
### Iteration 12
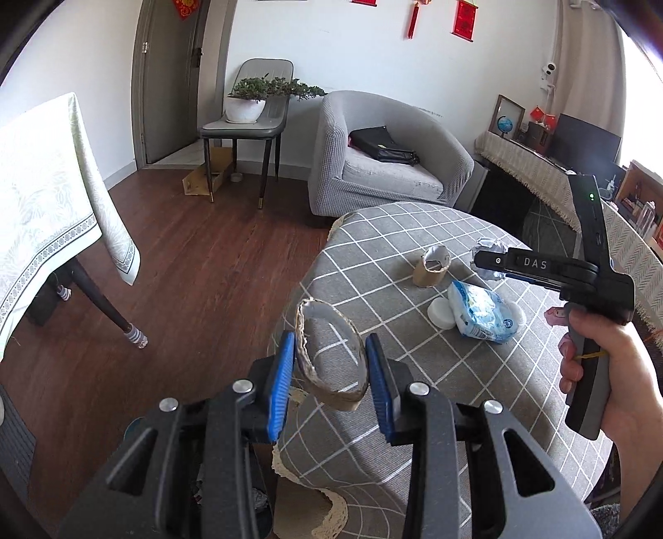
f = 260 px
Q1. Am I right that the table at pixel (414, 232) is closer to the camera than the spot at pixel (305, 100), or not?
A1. yes

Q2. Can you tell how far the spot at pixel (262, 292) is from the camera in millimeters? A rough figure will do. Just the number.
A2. 889

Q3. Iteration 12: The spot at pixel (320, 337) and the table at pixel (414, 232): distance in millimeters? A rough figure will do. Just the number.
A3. 207

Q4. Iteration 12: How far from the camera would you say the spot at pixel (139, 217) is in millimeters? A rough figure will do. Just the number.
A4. 1107


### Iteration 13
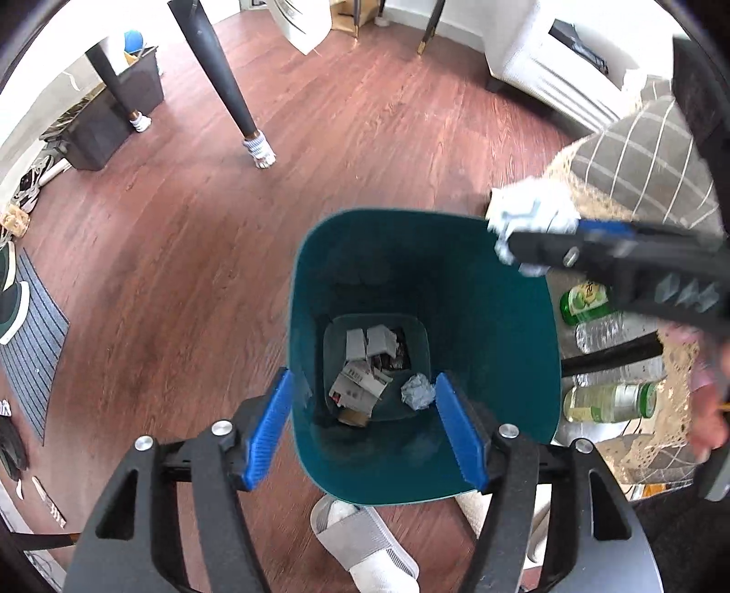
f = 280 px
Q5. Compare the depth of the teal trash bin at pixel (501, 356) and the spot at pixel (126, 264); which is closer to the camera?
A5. teal trash bin at pixel (501, 356)


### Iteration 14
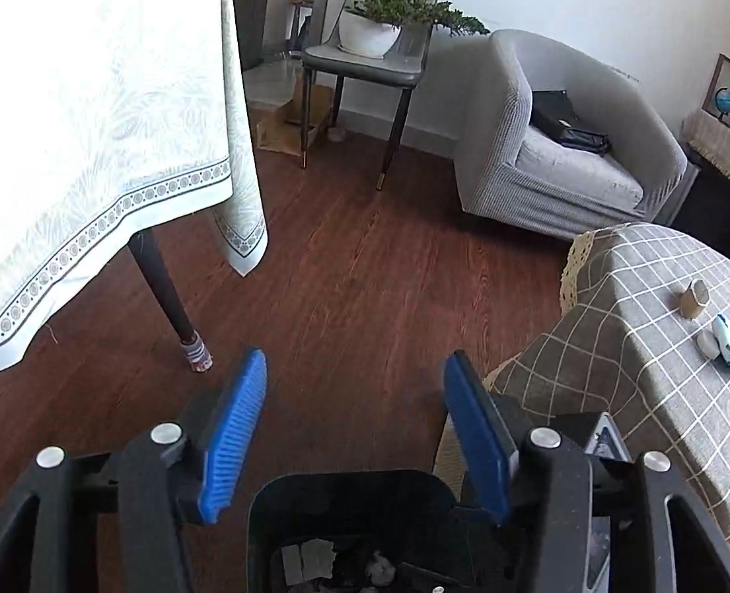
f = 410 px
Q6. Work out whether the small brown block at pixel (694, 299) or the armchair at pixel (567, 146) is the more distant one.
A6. armchair

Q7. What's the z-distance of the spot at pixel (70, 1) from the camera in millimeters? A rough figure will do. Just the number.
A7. 170

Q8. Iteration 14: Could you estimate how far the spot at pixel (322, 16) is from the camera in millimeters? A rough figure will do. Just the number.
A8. 1457

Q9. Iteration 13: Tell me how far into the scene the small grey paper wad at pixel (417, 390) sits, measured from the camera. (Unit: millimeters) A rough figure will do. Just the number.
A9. 427

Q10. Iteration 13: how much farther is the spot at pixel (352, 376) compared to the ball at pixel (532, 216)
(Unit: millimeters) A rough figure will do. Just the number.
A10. 306

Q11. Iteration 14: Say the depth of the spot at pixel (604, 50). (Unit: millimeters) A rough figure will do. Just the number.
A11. 1246

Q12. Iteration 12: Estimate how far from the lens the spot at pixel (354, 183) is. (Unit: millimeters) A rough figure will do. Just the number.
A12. 1009

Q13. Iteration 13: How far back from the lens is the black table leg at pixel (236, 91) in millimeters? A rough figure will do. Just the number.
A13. 343

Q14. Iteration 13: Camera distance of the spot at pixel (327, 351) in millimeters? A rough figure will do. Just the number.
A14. 450

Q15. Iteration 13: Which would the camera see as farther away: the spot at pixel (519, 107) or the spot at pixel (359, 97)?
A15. spot at pixel (519, 107)

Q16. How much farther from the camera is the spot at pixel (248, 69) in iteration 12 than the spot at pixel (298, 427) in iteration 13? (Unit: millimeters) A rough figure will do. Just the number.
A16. 929

